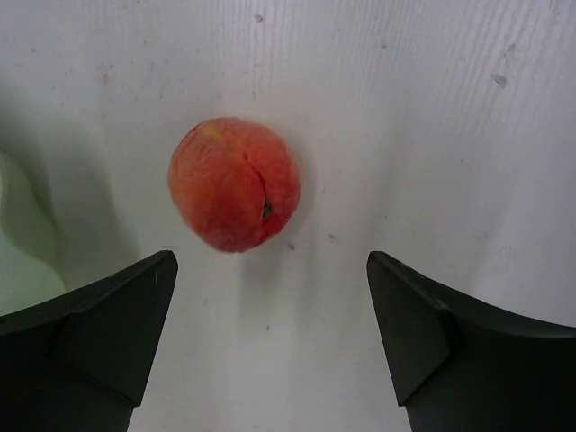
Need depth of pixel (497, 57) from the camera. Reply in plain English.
I'd estimate 6.6 inches.
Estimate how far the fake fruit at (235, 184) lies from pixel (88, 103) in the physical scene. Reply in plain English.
~4.8 inches
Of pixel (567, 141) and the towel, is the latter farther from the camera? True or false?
I'd need a view that shows the towel, and this one doesn't.
